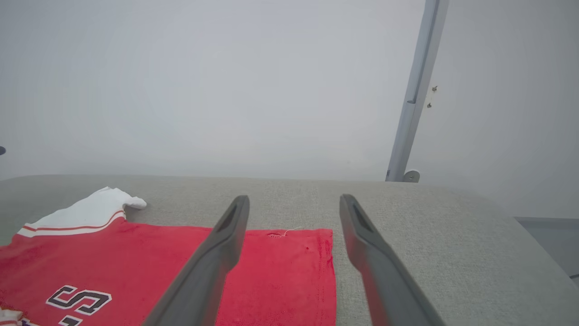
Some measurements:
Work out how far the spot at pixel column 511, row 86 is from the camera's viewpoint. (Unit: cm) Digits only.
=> 49.4
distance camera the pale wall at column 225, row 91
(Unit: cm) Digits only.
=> 52.1
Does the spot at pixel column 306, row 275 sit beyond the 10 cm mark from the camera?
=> Yes
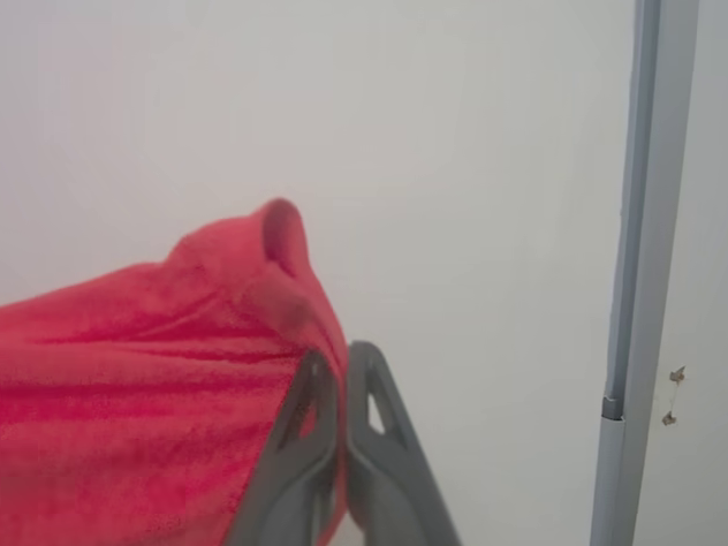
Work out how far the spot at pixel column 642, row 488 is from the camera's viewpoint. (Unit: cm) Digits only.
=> 44.2
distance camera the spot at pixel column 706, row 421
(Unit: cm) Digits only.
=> 42.9
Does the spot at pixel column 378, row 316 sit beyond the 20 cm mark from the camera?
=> Yes
